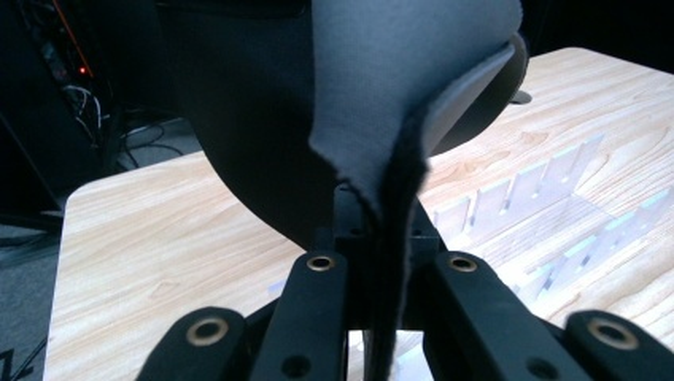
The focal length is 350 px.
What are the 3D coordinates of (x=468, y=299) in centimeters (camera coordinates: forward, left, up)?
(6.3, -2.4, -2.0)

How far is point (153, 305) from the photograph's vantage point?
28.6 cm

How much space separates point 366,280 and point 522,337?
37 millimetres

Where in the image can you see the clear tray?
(557, 215)

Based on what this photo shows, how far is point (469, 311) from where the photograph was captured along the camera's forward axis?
0.198 feet

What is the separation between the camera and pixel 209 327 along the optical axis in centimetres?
6.0

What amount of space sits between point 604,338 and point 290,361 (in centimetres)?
5.1

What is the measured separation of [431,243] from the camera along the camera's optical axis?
8.2cm

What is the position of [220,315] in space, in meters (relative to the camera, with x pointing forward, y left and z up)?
(0.061, 0.021, -0.022)

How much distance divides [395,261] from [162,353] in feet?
0.15

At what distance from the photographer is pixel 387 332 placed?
3.06 inches

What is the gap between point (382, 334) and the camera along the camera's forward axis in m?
0.08

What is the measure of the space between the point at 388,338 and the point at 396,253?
0.02m

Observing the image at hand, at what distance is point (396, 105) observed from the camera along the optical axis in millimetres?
69

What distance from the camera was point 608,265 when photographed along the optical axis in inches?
13.30
